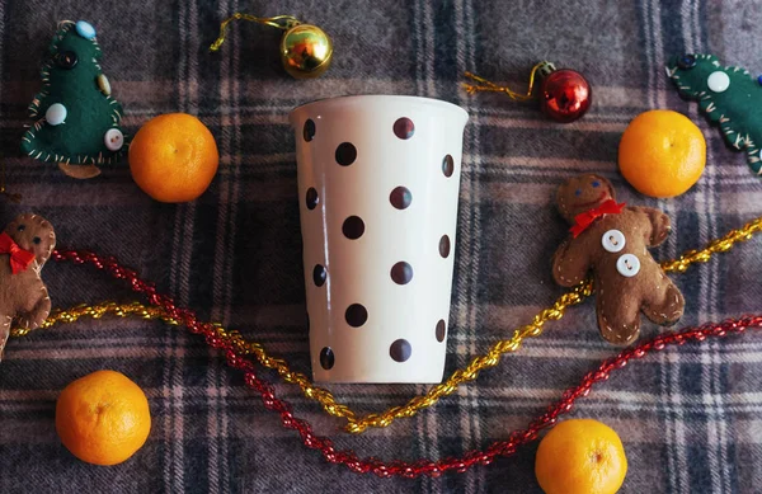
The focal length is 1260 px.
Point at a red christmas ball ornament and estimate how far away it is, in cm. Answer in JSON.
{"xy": [549, 92], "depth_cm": 76.2}
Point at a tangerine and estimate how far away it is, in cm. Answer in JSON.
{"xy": [103, 418], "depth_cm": 70.8}
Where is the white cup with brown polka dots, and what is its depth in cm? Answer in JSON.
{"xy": [379, 233], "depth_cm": 68.8}
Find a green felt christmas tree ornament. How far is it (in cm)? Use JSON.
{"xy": [75, 107], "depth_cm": 75.4}
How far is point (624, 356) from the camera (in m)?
0.754
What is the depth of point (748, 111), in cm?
77.6
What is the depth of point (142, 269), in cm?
76.5
